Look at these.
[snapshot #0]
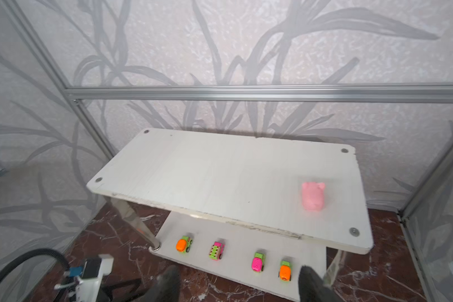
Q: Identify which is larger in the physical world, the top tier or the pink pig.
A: top tier
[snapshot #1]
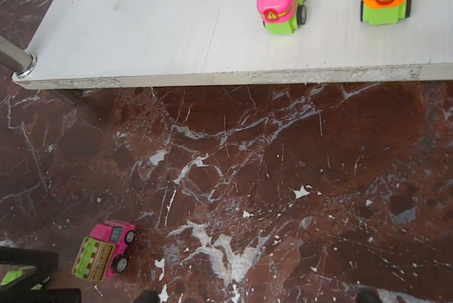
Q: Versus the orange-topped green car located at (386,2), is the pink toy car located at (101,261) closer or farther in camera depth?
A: farther
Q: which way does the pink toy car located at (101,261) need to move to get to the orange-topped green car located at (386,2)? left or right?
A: right
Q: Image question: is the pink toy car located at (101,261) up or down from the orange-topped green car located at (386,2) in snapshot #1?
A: down
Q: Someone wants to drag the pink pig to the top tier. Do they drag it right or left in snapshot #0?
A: left
